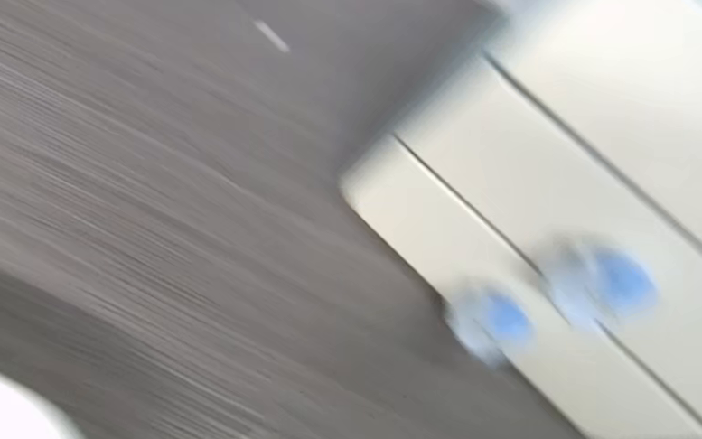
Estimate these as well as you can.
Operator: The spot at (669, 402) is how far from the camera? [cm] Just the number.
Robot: 30.5
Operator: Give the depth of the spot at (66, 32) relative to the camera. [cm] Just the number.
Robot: 28.3
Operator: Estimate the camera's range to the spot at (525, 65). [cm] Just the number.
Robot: 23.8
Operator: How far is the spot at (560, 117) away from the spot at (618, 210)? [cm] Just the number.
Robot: 3.8
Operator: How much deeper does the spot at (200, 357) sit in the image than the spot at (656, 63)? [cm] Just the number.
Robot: 4.0
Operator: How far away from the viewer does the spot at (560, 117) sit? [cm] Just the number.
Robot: 24.5
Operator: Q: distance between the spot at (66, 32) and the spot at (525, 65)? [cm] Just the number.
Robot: 20.3
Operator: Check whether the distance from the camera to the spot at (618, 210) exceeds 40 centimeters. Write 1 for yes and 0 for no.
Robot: 0
